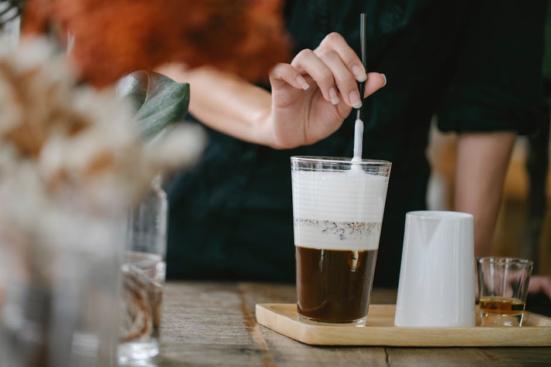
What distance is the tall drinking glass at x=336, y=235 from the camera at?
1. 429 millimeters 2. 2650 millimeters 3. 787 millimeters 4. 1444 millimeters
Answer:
3
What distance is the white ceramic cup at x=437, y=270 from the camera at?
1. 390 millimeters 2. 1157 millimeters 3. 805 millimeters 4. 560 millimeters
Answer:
3
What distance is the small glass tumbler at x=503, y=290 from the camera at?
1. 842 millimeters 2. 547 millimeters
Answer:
1
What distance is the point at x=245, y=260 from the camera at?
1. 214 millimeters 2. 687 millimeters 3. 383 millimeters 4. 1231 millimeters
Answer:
4
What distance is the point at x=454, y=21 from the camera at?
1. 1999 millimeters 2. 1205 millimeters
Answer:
2
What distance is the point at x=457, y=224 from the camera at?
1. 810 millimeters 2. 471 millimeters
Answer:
1
